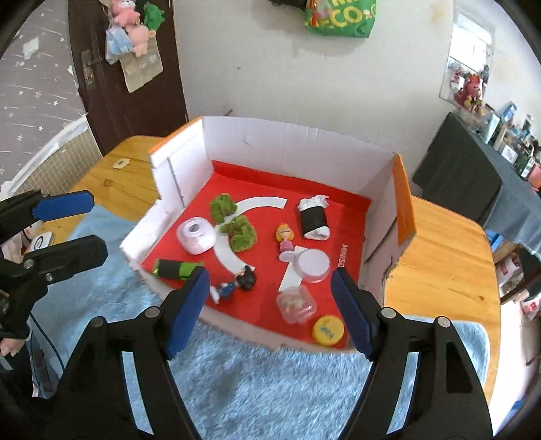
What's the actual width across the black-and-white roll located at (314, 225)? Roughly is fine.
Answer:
Just about 3 centimetres.
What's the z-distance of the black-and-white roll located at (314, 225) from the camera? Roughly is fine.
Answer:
Looks like 26 centimetres.
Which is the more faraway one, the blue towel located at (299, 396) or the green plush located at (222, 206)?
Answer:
The green plush is more distant.
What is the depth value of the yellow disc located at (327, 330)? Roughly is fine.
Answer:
It's 19 centimetres away.
